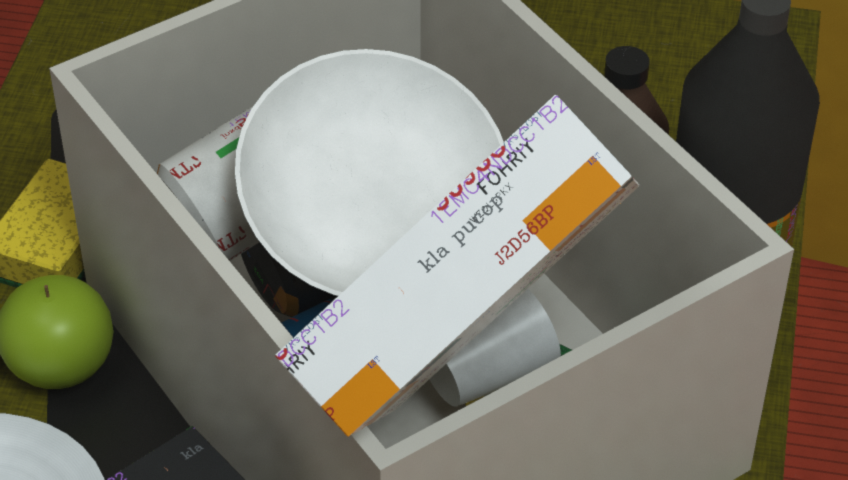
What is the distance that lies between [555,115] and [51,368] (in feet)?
1.574

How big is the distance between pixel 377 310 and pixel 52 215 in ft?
1.607

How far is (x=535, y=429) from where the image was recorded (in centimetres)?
118.5

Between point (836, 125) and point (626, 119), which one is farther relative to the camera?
point (836, 125)

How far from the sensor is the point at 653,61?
168.1 centimetres

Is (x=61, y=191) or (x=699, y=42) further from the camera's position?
(x=699, y=42)

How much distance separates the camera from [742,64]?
4.151 ft

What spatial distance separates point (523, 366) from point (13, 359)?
0.352 meters

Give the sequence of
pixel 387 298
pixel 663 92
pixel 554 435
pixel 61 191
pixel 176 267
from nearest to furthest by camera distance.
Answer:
1. pixel 387 298
2. pixel 554 435
3. pixel 176 267
4. pixel 61 191
5. pixel 663 92

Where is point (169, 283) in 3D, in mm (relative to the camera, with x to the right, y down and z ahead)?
(-165, 28, 1312)

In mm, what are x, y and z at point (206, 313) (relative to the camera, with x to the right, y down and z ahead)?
(-136, 46, 1270)

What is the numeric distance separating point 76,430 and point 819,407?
1.335 m

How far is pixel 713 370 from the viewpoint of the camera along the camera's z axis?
1.268 meters

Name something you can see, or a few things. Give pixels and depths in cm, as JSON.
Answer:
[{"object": "box", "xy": [457, 268], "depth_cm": 108.2}, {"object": "bowl", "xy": [354, 159], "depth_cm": 134.0}]

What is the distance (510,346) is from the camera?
1.352 meters

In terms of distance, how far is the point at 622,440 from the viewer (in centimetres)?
125.6

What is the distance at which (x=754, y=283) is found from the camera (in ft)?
4.030

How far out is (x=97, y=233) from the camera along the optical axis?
1.411 meters
